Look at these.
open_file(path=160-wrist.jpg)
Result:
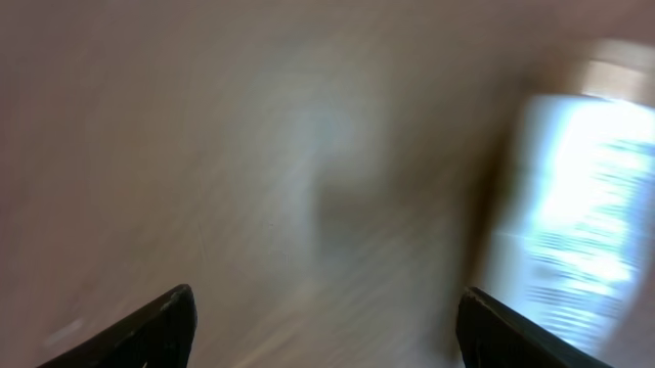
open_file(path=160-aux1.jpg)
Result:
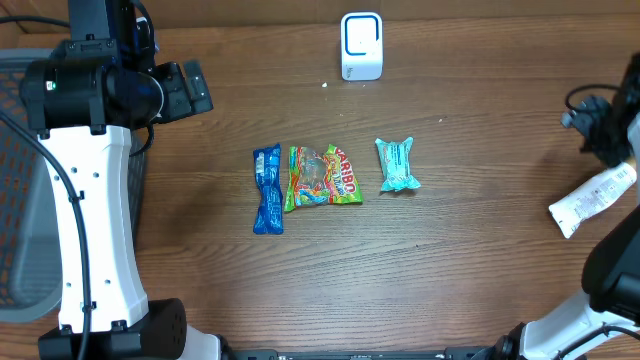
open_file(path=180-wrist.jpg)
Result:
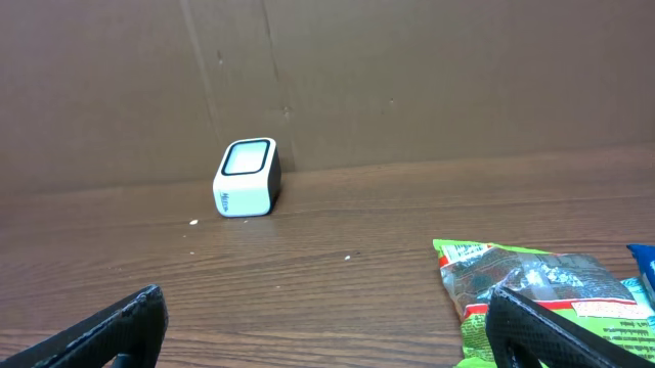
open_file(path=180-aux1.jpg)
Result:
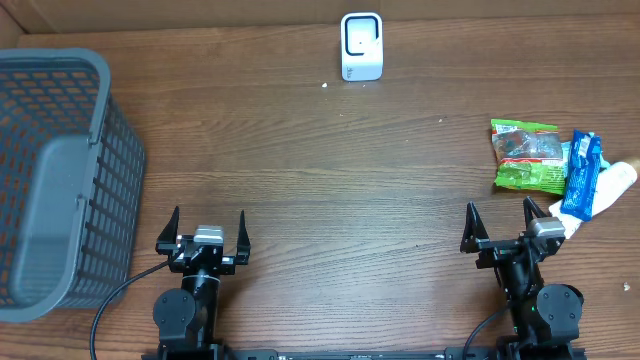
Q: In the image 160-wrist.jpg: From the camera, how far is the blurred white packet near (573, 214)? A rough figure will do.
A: 16 centimetres
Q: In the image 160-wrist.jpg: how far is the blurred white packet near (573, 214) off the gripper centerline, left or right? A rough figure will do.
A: right: 12 centimetres
